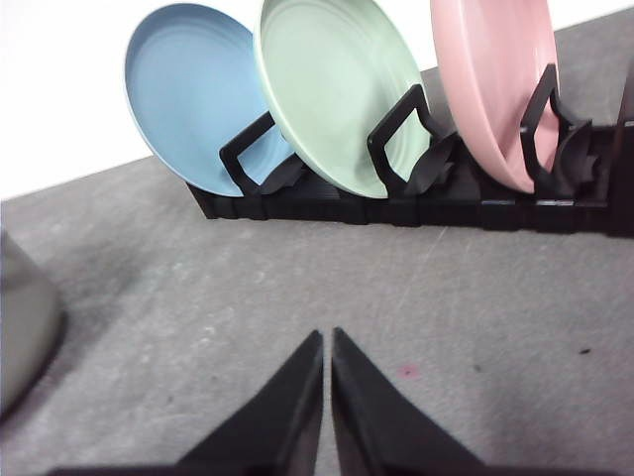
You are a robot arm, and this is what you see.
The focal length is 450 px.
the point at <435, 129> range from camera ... 42 centimetres
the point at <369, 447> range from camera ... 7 centimetres
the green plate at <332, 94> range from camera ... 39 centimetres
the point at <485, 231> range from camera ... 33 centimetres
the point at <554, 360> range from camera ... 23 centimetres
